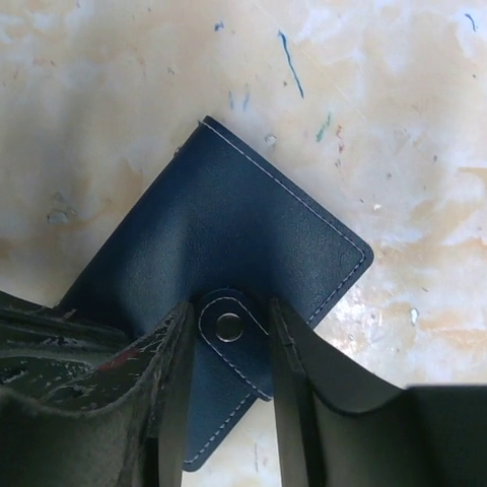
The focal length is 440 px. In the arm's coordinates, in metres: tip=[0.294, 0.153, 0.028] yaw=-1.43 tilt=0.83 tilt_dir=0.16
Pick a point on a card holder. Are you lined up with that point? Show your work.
Card holder: pixel (225, 240)
Going straight down, the gripper lands at: (234, 305)
Gap right in the picture: about -0.003 m
Gap up in the picture: about 0.022 m
Picture right, in the arm's axes = (cos(yaw), sin(yaw)) = (cos(-1.43), sin(-1.43)) = (0.140, -0.990)
Picture up, in the arm's axes = (-sin(yaw), cos(yaw)) = (0.990, 0.140)
Move = gap right * picture right + gap up * picture up = -0.003 * (0.140, -0.990) + 0.022 * (0.990, 0.140) = (0.021, 0.006) m
Target = tip + move = (0.294, 0.153) + (0.021, 0.006) = (0.315, 0.159) m
Distance to move = sqrt(0.021^2 + 0.006^2) = 0.022 m
Lined up (within 0.02 m)? 0.022 >= 0.02, so no
